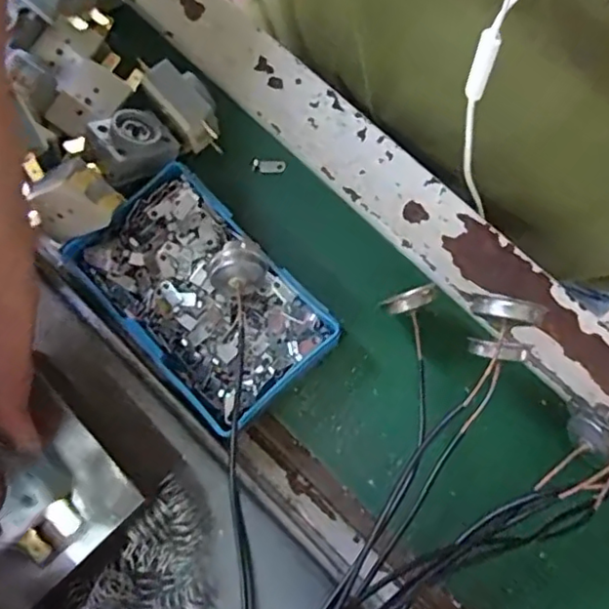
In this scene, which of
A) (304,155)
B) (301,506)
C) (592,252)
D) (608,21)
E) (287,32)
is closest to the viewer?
(608,21)

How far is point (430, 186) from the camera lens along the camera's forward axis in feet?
1.01

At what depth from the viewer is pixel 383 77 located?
0.31 m

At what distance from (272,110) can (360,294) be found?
106 mm

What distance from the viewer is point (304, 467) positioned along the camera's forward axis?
286 mm

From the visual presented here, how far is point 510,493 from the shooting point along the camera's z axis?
0.921ft

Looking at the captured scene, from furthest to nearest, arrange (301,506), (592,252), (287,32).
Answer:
(287,32), (592,252), (301,506)

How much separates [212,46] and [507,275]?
0.20 metres

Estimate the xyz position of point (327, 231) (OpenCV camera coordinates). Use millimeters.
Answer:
(12, -36, 309)

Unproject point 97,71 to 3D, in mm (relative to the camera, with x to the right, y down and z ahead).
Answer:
(-103, -116, 306)

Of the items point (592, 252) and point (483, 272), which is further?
point (592, 252)

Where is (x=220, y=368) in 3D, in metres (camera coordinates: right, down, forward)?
(-0.039, 0.029, 0.283)

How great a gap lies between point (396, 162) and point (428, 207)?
0.03 m

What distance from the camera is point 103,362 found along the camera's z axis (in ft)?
0.89

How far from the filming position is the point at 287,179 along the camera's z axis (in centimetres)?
31.4

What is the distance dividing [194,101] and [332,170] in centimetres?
7.5

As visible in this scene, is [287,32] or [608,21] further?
[287,32]

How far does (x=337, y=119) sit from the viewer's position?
0.32 meters

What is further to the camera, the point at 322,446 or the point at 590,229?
the point at 590,229

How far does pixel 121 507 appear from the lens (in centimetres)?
23.0

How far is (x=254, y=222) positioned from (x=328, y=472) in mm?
128

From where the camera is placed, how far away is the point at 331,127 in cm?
31.6

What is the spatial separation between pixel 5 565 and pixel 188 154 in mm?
202
